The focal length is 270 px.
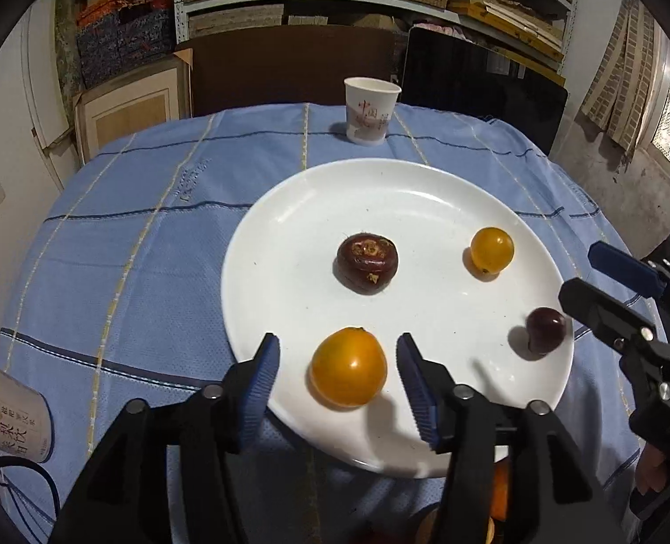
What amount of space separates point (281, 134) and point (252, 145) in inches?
1.92

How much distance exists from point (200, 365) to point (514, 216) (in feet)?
0.934

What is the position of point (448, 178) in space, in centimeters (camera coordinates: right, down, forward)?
(11.2, -9.3, 24.1)

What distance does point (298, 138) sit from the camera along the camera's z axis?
33.4 centimetres

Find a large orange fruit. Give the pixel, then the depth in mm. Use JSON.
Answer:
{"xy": [349, 367], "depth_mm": 114}

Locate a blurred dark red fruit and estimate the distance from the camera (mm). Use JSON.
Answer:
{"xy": [546, 331], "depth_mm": 137}

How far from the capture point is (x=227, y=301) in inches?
5.48

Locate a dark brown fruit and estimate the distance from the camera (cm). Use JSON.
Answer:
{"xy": [367, 263], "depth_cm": 17.2}

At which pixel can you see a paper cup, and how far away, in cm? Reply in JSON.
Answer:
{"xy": [370, 111], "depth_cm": 29.0}

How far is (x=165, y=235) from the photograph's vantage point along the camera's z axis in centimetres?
21.3

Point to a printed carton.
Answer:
(19, 419)

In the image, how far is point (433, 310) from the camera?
18.1 centimetres

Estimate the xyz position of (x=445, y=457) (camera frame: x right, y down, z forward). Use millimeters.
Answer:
(54, 91, 102)

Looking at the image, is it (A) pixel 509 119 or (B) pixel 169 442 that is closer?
(B) pixel 169 442

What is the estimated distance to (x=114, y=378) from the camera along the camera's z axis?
0.435ft

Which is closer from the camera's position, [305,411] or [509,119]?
[305,411]

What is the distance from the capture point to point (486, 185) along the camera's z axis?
30.5cm

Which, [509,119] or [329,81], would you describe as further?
[509,119]

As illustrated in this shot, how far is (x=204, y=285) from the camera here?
0.607ft

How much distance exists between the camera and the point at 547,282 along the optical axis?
0.580 feet

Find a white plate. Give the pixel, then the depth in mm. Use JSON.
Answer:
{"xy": [386, 194], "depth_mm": 244}

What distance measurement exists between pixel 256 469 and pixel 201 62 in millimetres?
1242

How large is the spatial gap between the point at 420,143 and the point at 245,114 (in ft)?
0.928
